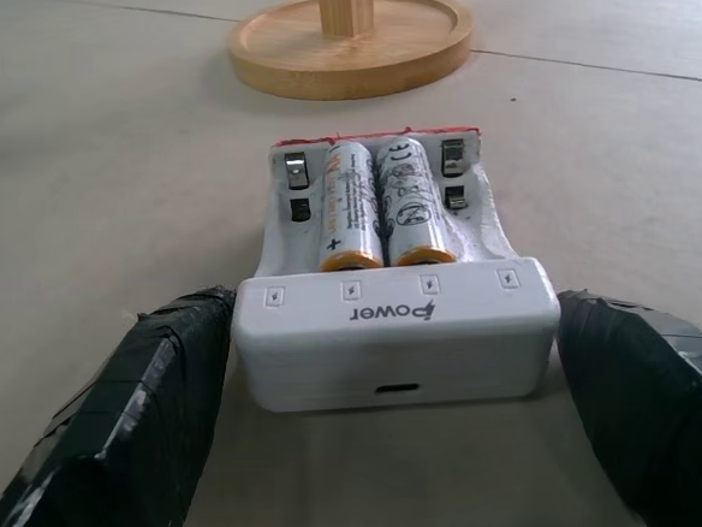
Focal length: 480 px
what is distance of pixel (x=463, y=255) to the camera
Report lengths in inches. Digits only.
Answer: 4.2
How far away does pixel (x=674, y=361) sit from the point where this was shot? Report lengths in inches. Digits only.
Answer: 2.5
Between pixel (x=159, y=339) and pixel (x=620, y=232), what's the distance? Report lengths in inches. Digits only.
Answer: 4.9
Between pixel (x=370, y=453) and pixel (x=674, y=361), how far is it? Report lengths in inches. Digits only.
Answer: 2.1
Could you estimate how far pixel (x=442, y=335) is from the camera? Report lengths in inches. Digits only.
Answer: 3.2
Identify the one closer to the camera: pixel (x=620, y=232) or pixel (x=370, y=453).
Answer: pixel (x=370, y=453)
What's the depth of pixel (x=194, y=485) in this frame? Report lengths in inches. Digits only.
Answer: 2.9
